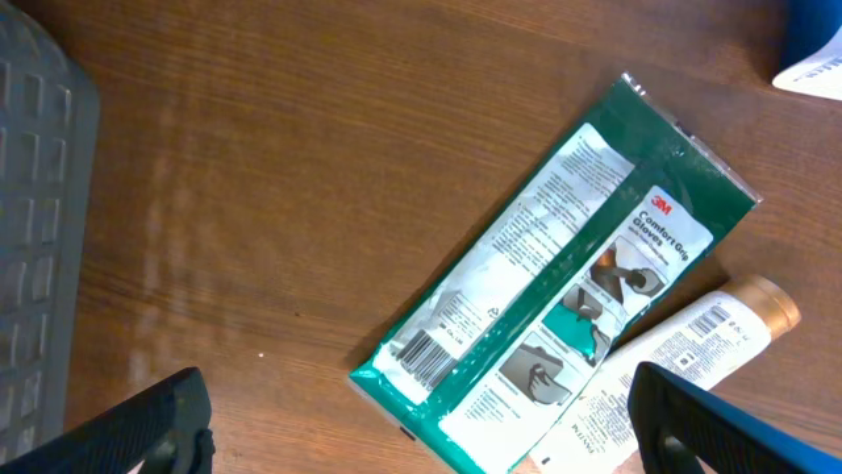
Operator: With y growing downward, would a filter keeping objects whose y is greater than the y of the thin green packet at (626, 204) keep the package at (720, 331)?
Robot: yes
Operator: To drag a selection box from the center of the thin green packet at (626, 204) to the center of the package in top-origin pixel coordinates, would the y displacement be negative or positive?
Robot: positive
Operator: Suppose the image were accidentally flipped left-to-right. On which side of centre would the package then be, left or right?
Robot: left
